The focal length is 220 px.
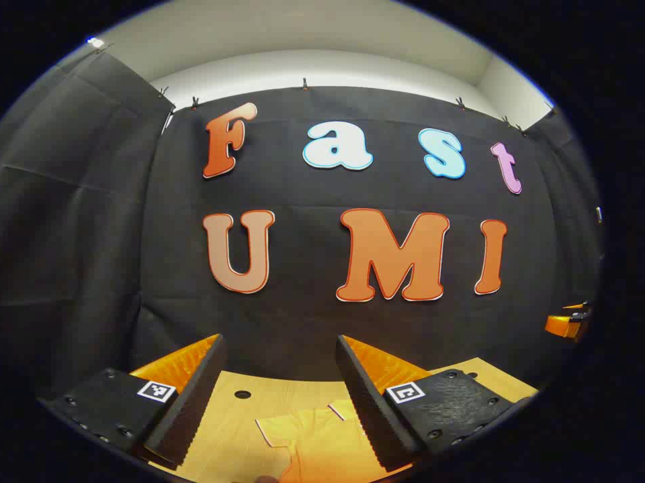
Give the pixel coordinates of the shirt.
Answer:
(316, 436)

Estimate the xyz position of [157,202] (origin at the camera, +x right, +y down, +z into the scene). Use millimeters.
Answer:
(-677, -198, 689)

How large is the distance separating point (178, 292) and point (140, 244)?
276mm

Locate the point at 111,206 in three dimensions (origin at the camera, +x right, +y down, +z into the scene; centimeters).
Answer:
(-77.1, -16.1, 49.6)

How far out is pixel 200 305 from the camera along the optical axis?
2.263ft

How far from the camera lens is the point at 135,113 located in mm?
576

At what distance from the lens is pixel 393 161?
69.4cm

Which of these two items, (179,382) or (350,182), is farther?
(350,182)

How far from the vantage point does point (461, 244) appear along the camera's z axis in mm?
623

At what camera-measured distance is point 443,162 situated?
67.3cm

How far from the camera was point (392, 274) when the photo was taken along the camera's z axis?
638 mm

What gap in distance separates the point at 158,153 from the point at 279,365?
1.221 m

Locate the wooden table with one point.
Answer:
[228,410]

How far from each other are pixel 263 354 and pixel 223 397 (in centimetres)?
25.1

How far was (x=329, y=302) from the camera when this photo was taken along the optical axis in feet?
2.191

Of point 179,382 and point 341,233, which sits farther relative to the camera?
point 341,233

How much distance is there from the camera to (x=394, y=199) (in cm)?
67.6

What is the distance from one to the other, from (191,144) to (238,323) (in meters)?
0.931
